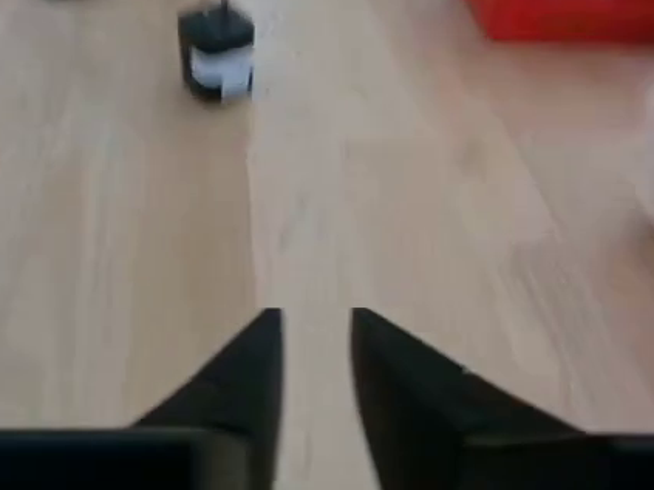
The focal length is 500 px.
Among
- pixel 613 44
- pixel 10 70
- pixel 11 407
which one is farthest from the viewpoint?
pixel 613 44

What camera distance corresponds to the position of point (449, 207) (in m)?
0.242

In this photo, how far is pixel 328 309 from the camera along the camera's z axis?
0.198 m

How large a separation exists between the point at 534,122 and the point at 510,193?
0.063 m

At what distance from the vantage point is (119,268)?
194 millimetres

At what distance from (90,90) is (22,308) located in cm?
13.5

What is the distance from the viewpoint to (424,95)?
295 millimetres

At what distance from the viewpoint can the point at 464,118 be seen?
0.940 ft

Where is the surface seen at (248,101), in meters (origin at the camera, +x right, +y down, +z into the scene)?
(-0.043, -0.078, 0.271)

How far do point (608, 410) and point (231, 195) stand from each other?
16.9cm

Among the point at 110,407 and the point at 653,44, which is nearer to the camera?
the point at 110,407

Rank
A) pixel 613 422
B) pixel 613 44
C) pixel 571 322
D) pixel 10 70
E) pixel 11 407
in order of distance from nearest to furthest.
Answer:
1. pixel 11 407
2. pixel 613 422
3. pixel 571 322
4. pixel 10 70
5. pixel 613 44

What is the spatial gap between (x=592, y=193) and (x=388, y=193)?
103 millimetres

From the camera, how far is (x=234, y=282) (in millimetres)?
199

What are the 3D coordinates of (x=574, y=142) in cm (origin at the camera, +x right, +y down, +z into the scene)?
(13.2, -5.5, 28.7)

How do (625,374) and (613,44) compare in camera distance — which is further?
(613,44)

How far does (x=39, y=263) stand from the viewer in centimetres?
18.9

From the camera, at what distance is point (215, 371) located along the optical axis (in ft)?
0.240

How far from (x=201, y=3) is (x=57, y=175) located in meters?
0.174

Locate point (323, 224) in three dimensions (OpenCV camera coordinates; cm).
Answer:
(-0.2, -0.9, 22.5)

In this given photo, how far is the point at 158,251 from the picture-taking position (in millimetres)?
202

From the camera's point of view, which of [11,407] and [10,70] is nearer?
[11,407]

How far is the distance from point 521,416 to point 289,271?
148 mm
